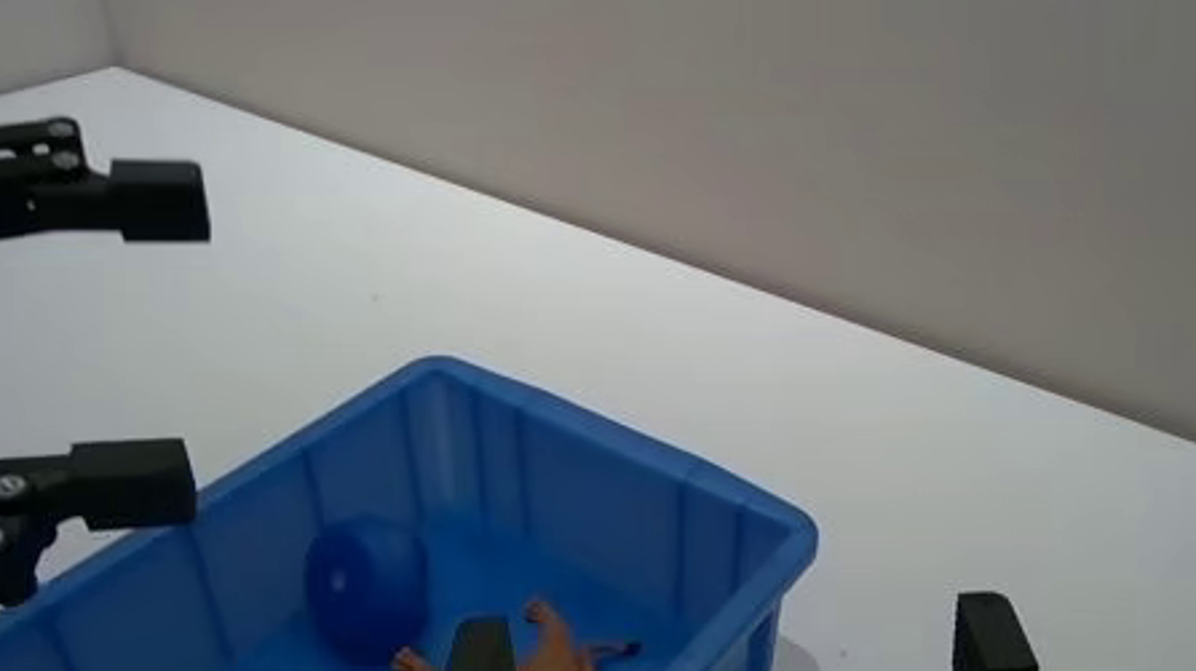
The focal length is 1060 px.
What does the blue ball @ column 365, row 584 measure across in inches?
1.6 in
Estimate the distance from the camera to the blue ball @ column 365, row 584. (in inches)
14.2 in
